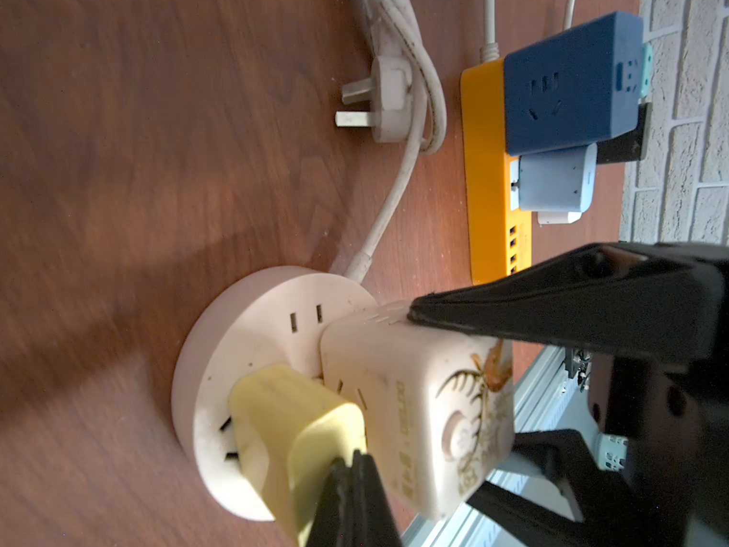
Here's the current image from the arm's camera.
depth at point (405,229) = 20.3 cm
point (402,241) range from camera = 20.3 cm
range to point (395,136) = 16.0 cm
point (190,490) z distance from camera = 13.0 cm
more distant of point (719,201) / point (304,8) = Point (719,201)
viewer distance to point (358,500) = 7.1 cm
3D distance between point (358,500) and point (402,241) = 15.0 cm
